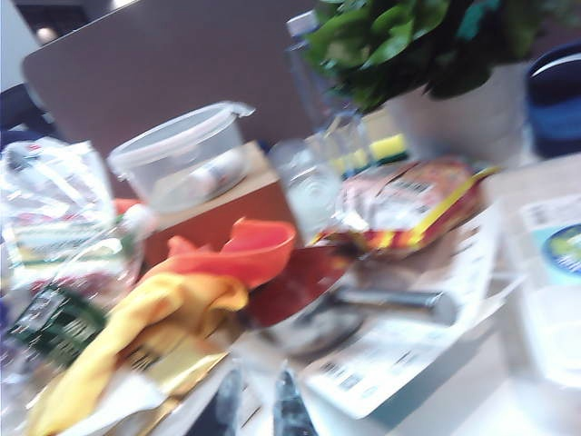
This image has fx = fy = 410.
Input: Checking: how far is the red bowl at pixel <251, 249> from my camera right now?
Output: 38 centimeters
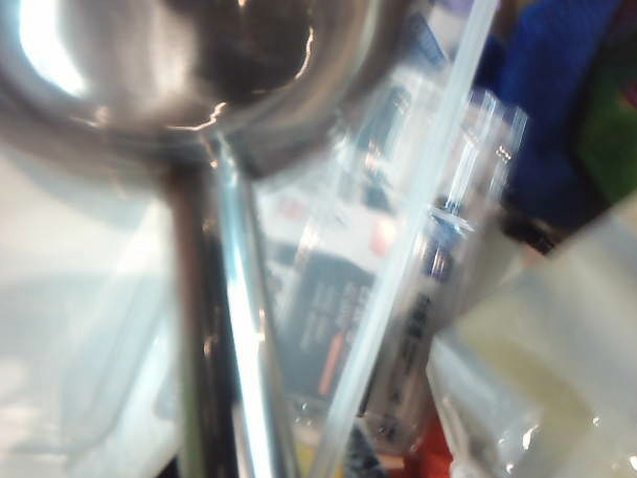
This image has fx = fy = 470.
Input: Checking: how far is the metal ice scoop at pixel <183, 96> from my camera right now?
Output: 16 centimeters
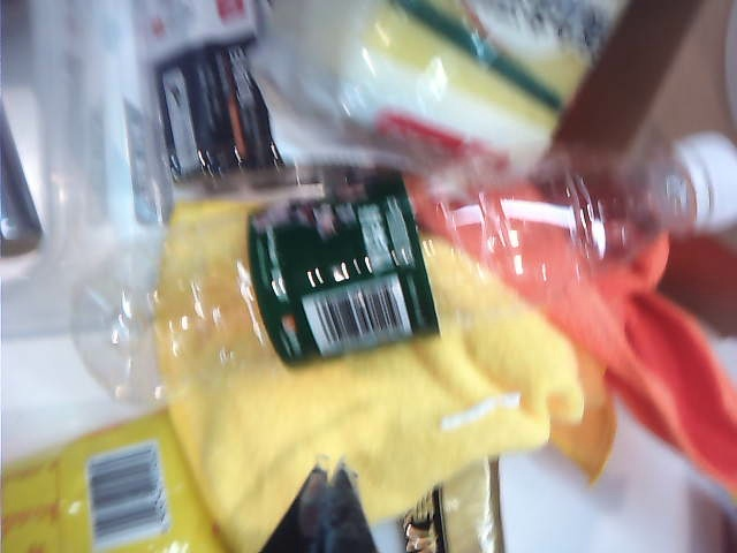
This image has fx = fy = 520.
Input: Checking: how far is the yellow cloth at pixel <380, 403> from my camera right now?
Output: 21 centimeters
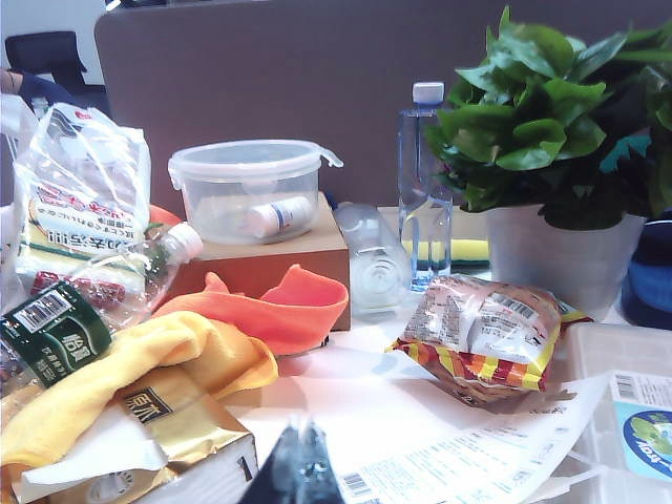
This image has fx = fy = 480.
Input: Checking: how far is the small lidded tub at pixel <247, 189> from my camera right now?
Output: 46 centimeters
